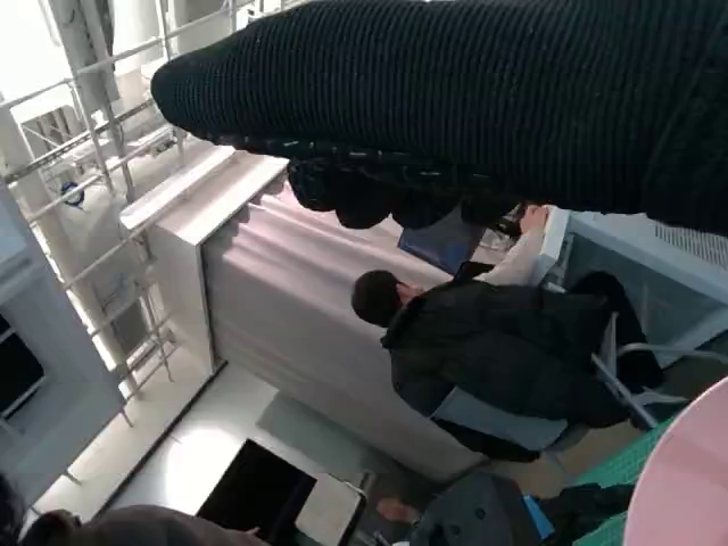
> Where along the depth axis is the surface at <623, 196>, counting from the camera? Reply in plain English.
Its depth is about 6.3 cm.
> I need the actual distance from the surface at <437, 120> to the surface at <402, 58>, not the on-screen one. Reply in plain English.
Straight line: 1.0 cm.
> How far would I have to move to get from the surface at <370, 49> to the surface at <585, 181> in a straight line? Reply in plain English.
Looks like 3.6 cm.
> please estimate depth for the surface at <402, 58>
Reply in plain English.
About 6.5 cm from the camera.
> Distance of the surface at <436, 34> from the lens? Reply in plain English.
That's 6.5 cm.
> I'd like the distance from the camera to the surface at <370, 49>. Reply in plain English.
Estimated at 6.7 cm.
